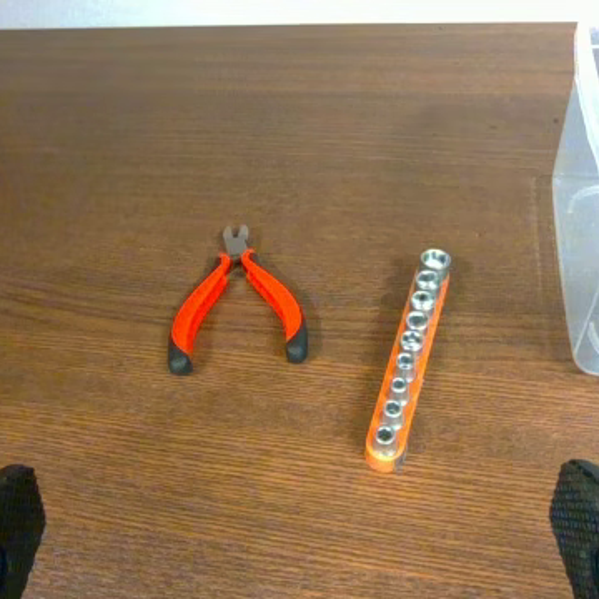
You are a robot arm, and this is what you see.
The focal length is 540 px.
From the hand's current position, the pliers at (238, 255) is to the left.
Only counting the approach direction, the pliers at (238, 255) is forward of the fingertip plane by 23.0 centimeters.
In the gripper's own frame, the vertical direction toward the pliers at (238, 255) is down.
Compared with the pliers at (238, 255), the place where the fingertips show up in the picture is lower.
